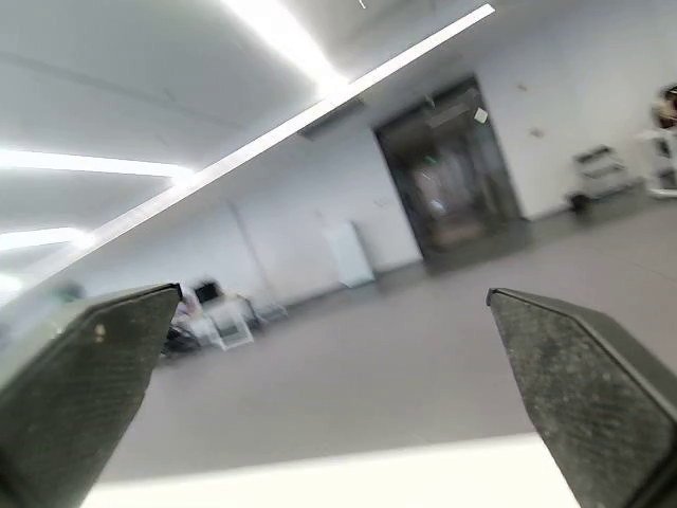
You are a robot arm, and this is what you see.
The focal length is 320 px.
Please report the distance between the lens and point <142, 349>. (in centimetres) Estimated at 7.7 centimetres.
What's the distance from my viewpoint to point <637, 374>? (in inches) About 2.0 inches from the camera.
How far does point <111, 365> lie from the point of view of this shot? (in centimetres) The camera is 6.7 centimetres from point <111, 365>.
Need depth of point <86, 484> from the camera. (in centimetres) Roughly 6.0 centimetres from the viewpoint.
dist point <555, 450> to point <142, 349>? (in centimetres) Just about 9.6 centimetres.
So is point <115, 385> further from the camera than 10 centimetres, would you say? no
